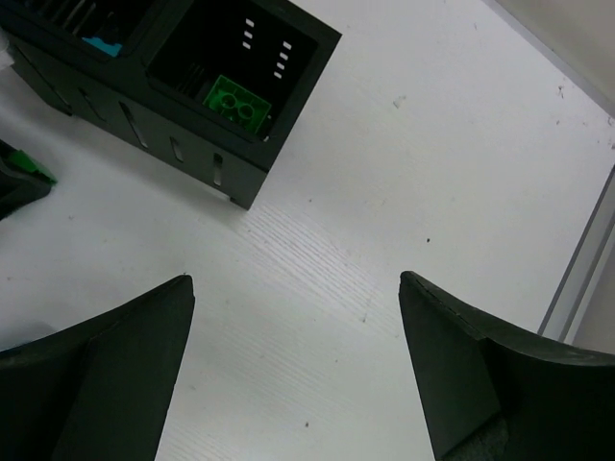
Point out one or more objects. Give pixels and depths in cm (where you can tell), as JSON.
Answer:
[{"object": "teal brick", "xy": [101, 43]}, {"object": "green brick", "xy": [238, 105], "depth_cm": 31.7}, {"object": "metal rail", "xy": [581, 260], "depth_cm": 44.2}]

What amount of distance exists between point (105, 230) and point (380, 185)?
25.4cm

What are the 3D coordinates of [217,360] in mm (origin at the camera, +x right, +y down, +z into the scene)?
(-79, 109, 325)

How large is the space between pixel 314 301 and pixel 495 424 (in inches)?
11.09

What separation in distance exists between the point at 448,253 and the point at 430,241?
2.3 cm

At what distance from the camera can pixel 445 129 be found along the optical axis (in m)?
0.407

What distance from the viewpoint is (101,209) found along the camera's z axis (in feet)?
1.036

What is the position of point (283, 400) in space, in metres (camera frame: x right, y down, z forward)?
(-0.023, 0.148, 0.334)

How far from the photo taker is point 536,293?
41.3 centimetres

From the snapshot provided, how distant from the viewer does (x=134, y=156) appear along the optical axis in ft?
1.072

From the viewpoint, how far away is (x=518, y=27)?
451 millimetres

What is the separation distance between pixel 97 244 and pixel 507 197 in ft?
1.350

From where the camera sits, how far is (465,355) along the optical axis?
8.6 cm

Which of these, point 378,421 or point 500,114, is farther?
point 500,114

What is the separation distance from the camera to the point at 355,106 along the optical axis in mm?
384

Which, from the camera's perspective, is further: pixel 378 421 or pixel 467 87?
pixel 467 87

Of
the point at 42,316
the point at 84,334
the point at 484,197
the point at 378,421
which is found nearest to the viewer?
the point at 84,334

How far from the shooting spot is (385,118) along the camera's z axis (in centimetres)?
39.1
